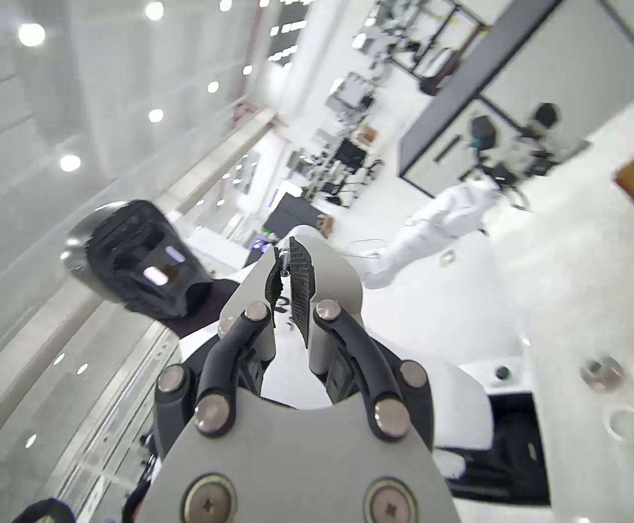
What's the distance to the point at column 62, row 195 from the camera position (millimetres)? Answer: The point at column 62, row 195 sits about 3190 millimetres away.
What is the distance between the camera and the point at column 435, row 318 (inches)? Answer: The point at column 435, row 318 sits about 58.3 inches away.
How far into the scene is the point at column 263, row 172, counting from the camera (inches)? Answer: Roughly 246.2 inches from the viewpoint.
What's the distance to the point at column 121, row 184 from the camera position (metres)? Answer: The point at column 121, row 184 sits about 3.982 metres away.
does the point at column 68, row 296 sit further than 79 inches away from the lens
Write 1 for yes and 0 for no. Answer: 1
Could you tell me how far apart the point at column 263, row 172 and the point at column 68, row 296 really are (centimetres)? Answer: That's roughly 464.0 centimetres.
